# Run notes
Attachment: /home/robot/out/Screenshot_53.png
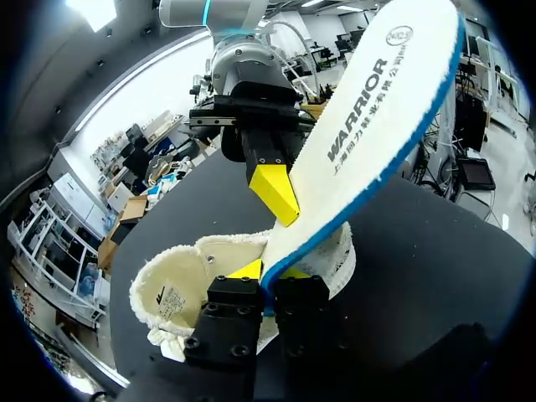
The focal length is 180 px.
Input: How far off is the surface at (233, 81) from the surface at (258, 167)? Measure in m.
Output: 0.097 m.
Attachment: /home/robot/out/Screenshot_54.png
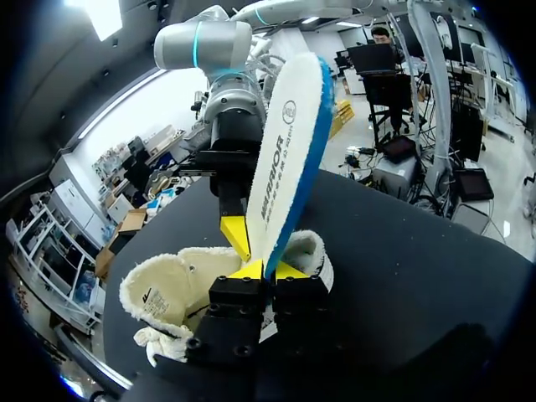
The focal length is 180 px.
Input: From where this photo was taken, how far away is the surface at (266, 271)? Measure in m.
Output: 0.093 m.
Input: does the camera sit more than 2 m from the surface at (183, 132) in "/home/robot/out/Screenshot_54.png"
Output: Yes.
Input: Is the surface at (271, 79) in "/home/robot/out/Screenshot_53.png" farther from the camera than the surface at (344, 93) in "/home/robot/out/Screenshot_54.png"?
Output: No.
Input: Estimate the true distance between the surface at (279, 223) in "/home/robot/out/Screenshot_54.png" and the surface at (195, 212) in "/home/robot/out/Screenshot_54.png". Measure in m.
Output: 0.375 m.
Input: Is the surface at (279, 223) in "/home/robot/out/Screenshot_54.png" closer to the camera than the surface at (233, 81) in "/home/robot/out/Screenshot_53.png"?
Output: Yes.
